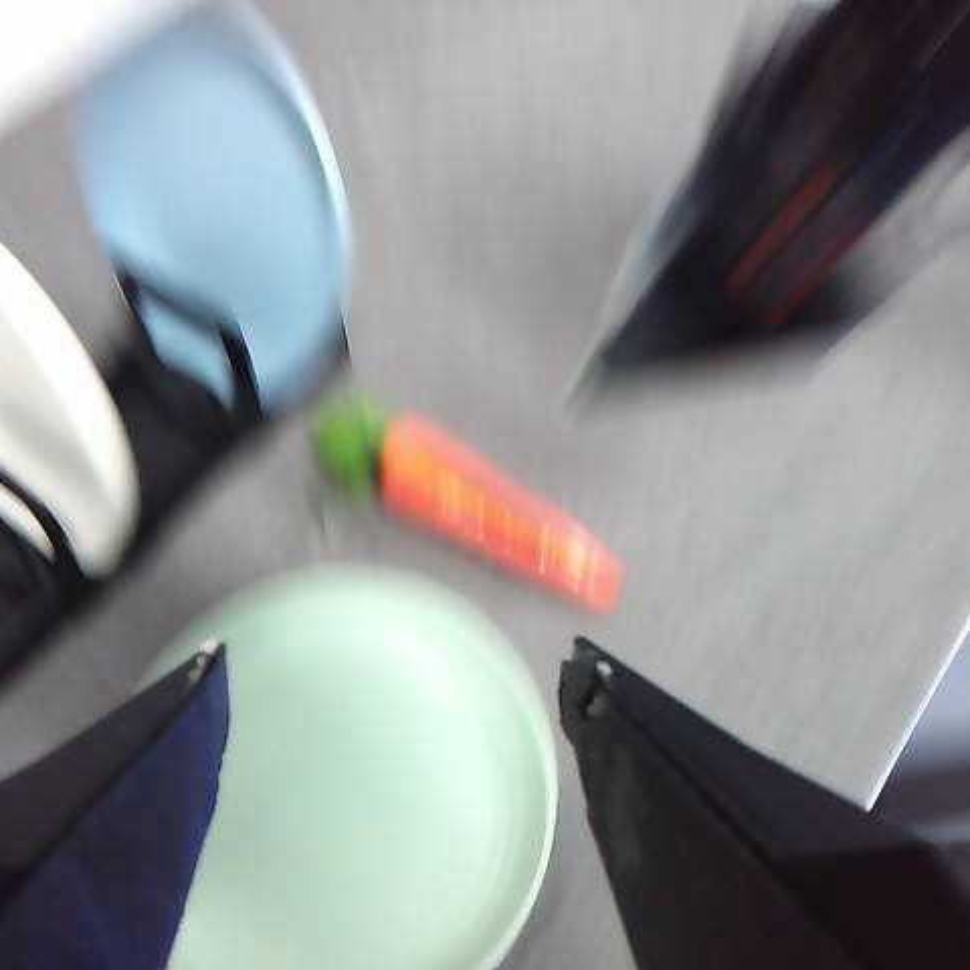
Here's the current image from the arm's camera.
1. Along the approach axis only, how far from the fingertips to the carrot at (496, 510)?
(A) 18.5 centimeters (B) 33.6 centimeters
(B)
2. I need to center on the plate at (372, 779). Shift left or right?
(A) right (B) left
(B)
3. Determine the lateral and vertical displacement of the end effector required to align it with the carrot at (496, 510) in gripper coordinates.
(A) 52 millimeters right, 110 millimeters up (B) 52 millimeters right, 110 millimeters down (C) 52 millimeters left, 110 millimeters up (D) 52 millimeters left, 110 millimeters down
(B)
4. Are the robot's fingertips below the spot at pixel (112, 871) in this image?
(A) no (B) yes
(A)
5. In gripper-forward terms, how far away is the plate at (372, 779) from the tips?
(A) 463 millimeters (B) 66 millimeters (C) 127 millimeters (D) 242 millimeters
(D)
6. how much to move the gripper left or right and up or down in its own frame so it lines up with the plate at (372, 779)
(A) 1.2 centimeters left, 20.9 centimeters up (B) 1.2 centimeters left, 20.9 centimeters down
(B)
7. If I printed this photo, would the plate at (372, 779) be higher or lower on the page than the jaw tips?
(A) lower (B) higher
(A)
